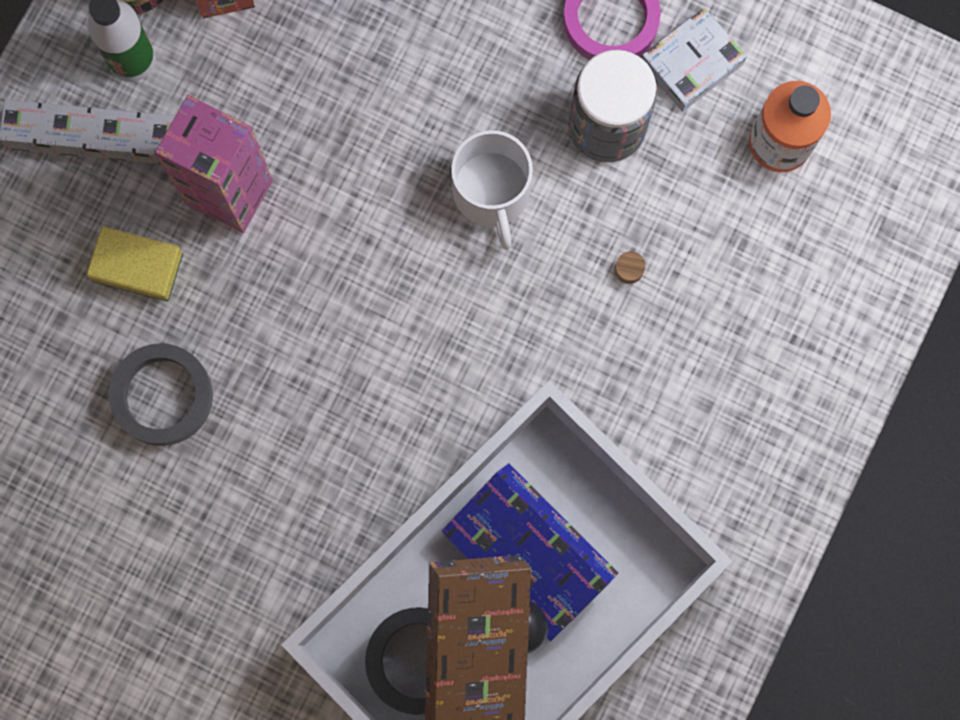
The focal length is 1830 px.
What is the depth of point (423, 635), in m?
1.900
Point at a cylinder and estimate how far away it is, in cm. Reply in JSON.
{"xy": [630, 267], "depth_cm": 194.9}
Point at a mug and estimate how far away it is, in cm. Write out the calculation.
Pixel: (492, 180)
Edge pixels: (474, 222), (508, 134)
Size in pixels = √((508 − 474)² + (222 − 134)²) = 94 px
True size ≈ 10.0 cm
Depth = focal length × true size ÷ size in pixels = 1830 × 10.0 ÷ 94 = 194.7 cm
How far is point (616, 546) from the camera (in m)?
1.916
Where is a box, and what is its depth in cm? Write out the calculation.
Pixel: (694, 59)
Edge pixels: (672, 32), (714, 86)
Size in pixels = √((714 − 672)² + (86 − 32)²) = 68 px
True size ≈ 7.5 cm
Depth = focal length × true size ÷ size in pixels = 1830 × 7.5 ÷ 68 = 201.8 cm
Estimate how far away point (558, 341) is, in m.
1.956
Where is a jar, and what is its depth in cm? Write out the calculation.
Pixel: (612, 106)
Edge pixels: (573, 94), (650, 117)
Size in pixels = √((650 − 573)² + (117 − 94)²) = 80 px
True size ≈ 8.3 cm
Depth = focal length × true size ÷ size in pixels = 1830 × 8.3 ÷ 80 = 189.9 cm
